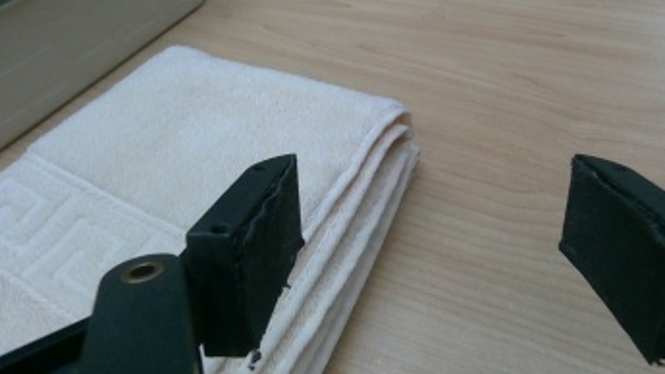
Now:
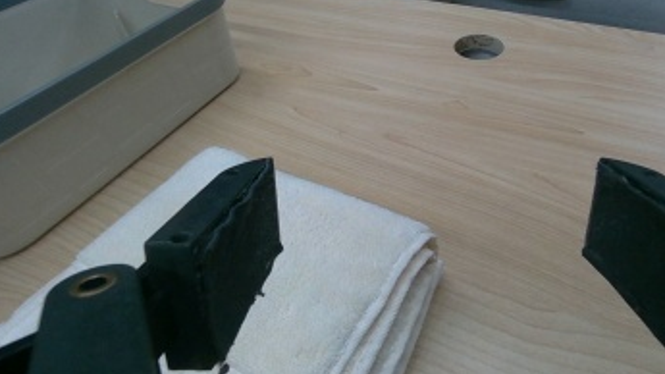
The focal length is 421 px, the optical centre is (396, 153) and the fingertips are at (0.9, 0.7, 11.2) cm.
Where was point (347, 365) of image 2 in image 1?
[319, 230]
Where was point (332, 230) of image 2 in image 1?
[301, 111]
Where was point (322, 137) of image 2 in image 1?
[295, 50]
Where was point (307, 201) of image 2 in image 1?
[274, 85]
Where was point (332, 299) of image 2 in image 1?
[301, 170]
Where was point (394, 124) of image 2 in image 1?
[368, 35]
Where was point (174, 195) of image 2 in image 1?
[136, 89]
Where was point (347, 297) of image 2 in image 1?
[317, 168]
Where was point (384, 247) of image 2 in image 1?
[356, 121]
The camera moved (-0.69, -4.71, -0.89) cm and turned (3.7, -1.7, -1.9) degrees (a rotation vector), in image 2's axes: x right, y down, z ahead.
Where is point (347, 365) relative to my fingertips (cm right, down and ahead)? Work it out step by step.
Same point in image 1: (319, 230)
Lens distortion: small
Without the rotation = (319, 230) rotated by (-3.7, 1.7, 1.9) degrees = (328, 256)
Parallax in y = 256 - 365 = -109 px
Pixels from centre = 256 - 153 = 103 px
Depth = (focal length * move down - pixels from centre * move ahead) / parallax = (421 * (-4.71) - 103 * (-0.89)) / (-109) = (-1982.91 - (-91.67)) / (-109) = -1891.24 / (-109) = 17.4 cm
Right of the camera = (x - centre x) * depth / focal length = (347 - 396) * 17.4 / 421 = -2.0 cm
Down from the camera = (y - centre y) * depth / focal length = (365 - 153) * 17.4 / 421 = 8.8 cm
From the fingertips = (right, down, depth) - fingertips = (-2.0, 8.8, 17.4) - (0.9, 0.7, 11.2) = (-2.9, 8.1, 6.2) cm
Between the fingers? no
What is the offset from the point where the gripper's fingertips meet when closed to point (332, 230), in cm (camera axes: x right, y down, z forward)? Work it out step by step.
Same point in image 1: (301, 111)
Lens distortion: small
Without the rotation = (301, 111) rotated by (-3.7, 1.7, 1.9) degrees = (315, 136)
Parallax in y = 136 - 230 = -94 px
Pixels from centre = 136 - 153 = -17 px
Depth = (focal length * move down - pixels from centre * move ahead) / parallax = (421 * (-4.71) - (-17) * (-0.89)) / (-94) = (-1982.91 - 15.13) / (-94) = -1998.04 / (-94) = 21.3 cm
Right of the camera = (x - centre x) * depth / focal length = (332 - 396) * 21.3 / 421 = -3.2 cm
Down from the camera = (y - centre y) * depth / focal length = (230 - 153) * 21.3 / 421 = 3.9 cm
From the fingertips = (right, down, depth) - fingertips = (-3.2, 3.9, 21.3) - (0.9, 0.7, 11.2) = (-4.1, 3.2, 10.1) cm
Between the fingers? no
